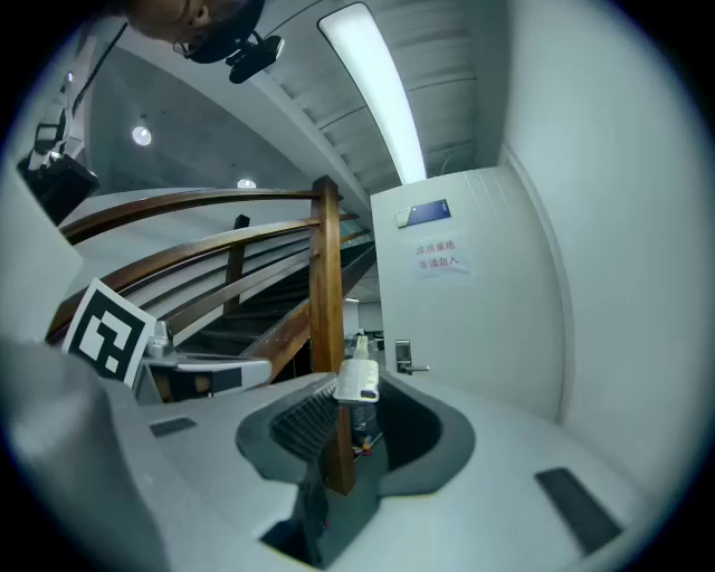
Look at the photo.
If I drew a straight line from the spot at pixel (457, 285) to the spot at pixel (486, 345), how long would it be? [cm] I'd say 29.6 cm.
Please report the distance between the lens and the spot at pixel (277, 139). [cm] It's about 77.0 cm away.
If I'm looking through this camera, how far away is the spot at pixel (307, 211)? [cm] 276.2 cm or so.
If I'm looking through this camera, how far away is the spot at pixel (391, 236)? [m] About 0.873 m from the camera.
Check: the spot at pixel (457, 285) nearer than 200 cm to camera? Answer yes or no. Yes.
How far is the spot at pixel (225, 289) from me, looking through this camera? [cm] I'd estimate 49.8 cm.
